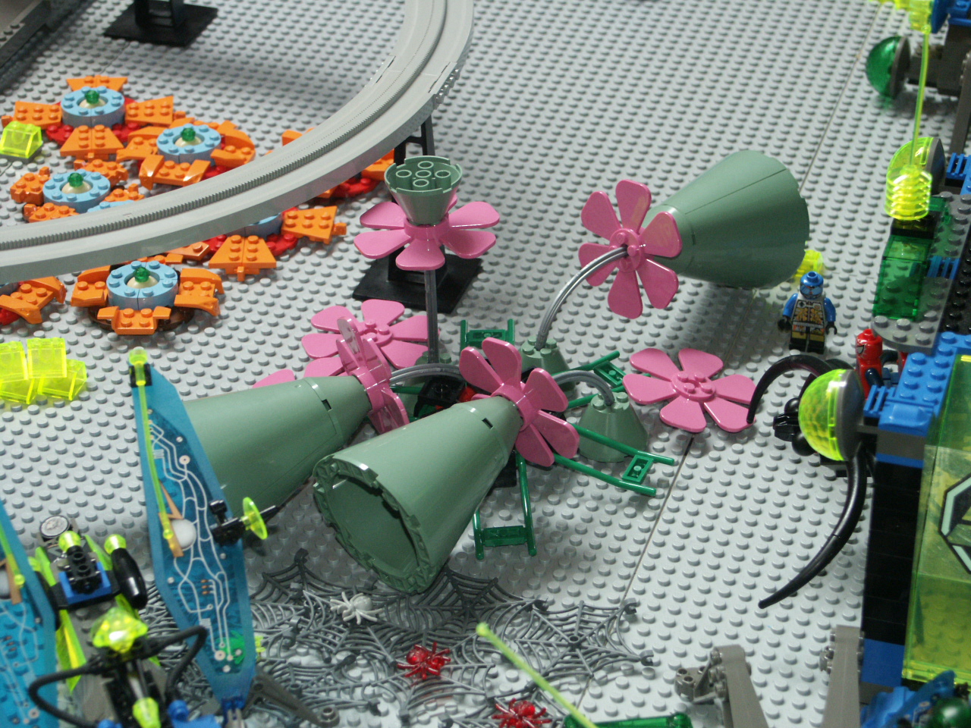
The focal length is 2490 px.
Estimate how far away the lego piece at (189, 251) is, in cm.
118.0
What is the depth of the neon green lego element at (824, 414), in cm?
87.6
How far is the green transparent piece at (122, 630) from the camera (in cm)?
87.2
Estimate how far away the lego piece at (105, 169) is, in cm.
124.6
